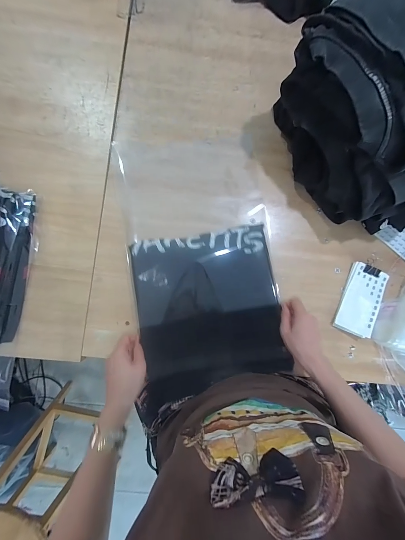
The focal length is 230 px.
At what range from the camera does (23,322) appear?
1.477ft

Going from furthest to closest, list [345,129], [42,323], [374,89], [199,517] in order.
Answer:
[42,323] → [345,129] → [374,89] → [199,517]

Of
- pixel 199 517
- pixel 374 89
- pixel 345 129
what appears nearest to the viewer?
pixel 199 517

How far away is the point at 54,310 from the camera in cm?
45.6

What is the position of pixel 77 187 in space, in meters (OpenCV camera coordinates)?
(-0.259, -0.170, 0.478)

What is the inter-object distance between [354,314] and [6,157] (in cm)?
75.5

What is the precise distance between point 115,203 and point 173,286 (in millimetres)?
208

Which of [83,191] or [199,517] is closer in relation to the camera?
[199,517]

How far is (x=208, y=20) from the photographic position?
0.512m

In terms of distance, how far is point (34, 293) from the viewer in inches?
17.92

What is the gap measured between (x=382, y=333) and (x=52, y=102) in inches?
32.74

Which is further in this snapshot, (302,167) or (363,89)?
(302,167)

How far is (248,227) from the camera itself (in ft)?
1.549

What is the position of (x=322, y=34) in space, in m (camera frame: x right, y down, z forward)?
(0.167, -0.329, 0.324)

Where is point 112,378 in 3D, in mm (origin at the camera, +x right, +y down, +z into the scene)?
(-149, 178, 382)

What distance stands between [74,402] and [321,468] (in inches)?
51.16

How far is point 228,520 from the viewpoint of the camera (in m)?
0.173

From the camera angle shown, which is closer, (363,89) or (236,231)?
(363,89)

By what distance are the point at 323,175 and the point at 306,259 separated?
0.551 ft

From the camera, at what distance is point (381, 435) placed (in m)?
0.311

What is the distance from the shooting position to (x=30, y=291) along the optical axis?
1.495ft

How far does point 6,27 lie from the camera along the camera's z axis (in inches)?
18.81

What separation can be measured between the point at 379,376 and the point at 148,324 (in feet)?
1.540
